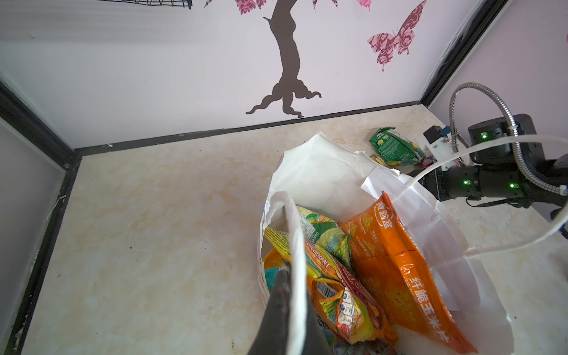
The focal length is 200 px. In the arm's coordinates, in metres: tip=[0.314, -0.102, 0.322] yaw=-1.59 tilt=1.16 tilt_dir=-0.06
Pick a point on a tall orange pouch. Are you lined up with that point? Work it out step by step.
Tall orange pouch: at (387, 276)
Where the gripper would land if it went straight down: (269, 328)
Error right in the picture ~ 0.121 m
Error up in the picture ~ 0.033 m
Picture right, in the arm's axes = (cos(yaw), sin(yaw)) = (cos(-1.59), sin(-1.59)) = (-0.019, -1.000)
Picture up, in the arm's axes = (-sin(yaw), cos(yaw)) = (1.000, -0.019)
Move = error right * picture right + error up * picture up = 0.121 * (-0.019, -1.000) + 0.033 * (1.000, -0.019) = (0.031, -0.122) m
Target = tip + move = (0.314, -0.102) + (0.031, -0.122) = (0.345, -0.224) m
Length of the move = sqrt(0.031**2 + (-0.122)**2) = 0.126 m
Lined up (within 0.02 m)? 0.126 >= 0.02, so no
